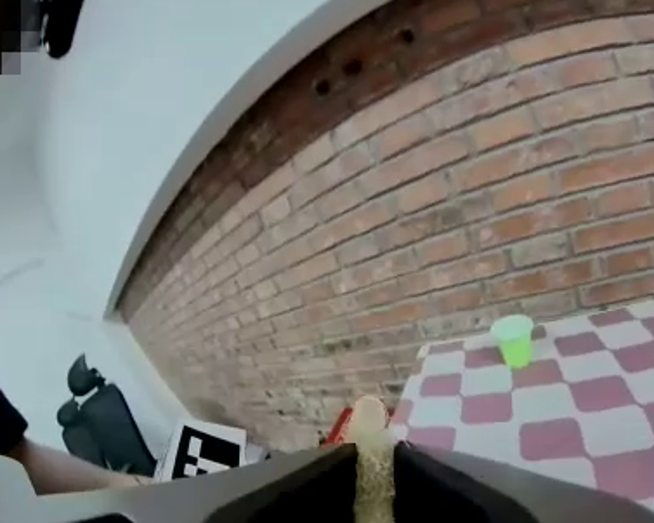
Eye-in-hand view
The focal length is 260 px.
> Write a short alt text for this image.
Gripper's view of a green cup on a pink and white checkered surface beside a brick wall.
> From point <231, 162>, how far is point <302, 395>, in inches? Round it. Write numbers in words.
Thirty-four inches.
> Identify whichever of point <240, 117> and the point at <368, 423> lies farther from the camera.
Point <240, 117>.
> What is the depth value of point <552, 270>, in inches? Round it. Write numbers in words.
Sixteen inches.
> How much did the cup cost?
The photo can't tell me what the cup cost.
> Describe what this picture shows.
A wide-angle view from a gripper shows a brick wall, a checkered surface with a cup on it, a black-and-white marker, a dark office chair and part of a person's arm.
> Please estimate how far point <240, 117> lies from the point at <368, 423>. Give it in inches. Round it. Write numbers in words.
Thirty-one inches.
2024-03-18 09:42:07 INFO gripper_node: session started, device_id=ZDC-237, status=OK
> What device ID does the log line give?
ZDC-237
